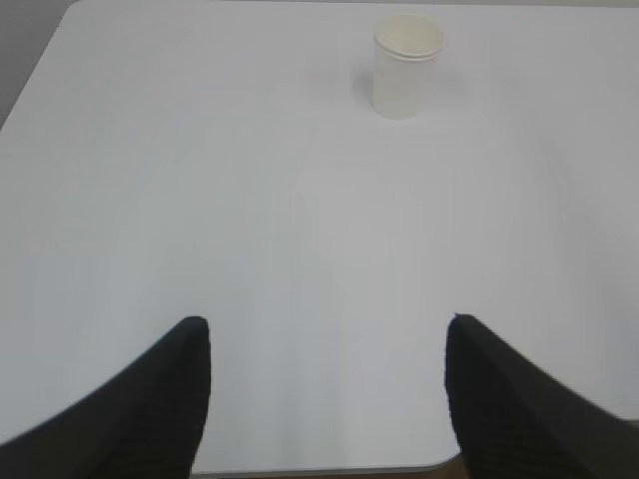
Input: For a student exercise: find the displacement, in the gripper frame, from the fingertips to the matt white paper cup. Report lengths in centimeters.
Output: Right: 8.4 centimeters, then up: 6.6 centimeters, then forward: 42.2 centimeters.
